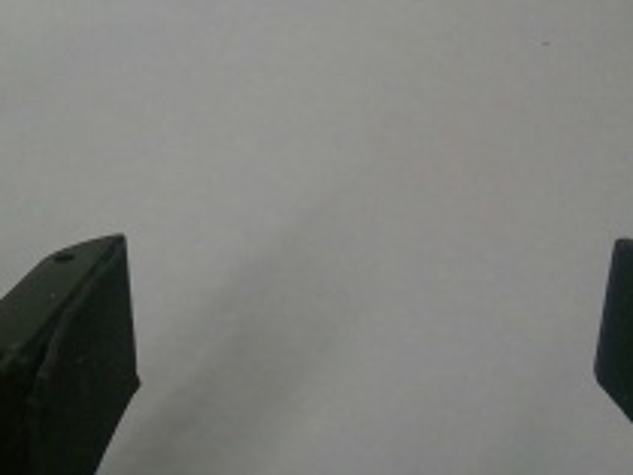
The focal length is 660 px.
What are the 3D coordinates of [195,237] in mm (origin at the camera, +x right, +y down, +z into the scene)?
(-31, 0, 166)

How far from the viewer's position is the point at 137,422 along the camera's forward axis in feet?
0.459

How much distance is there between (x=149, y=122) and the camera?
17.8 centimetres

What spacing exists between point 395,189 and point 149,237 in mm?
72

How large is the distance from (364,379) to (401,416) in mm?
12

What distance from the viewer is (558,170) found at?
8.50 inches

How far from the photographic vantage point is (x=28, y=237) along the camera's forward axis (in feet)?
0.501

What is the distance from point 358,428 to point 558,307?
0.073 m

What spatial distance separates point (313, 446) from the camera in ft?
0.489

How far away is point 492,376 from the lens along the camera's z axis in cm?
17.2

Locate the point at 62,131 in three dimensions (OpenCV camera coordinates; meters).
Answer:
(-0.066, -0.027, 0.169)

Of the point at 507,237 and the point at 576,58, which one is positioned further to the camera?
the point at 576,58

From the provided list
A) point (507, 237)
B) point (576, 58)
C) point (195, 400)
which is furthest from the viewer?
point (576, 58)

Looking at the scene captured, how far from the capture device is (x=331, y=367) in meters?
0.159

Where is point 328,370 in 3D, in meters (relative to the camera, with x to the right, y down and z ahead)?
(0.003, 0.033, 0.159)

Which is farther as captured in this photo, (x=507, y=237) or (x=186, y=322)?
(x=507, y=237)

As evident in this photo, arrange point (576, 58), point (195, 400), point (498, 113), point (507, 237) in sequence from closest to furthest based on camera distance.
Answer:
point (195, 400) → point (507, 237) → point (498, 113) → point (576, 58)

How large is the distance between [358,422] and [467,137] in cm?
10.1

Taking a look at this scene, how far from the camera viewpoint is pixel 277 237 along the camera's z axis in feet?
0.565

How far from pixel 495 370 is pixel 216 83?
0.366 feet

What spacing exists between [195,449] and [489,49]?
0.556 feet

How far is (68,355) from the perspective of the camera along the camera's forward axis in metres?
0.074

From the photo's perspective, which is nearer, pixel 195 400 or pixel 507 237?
pixel 195 400
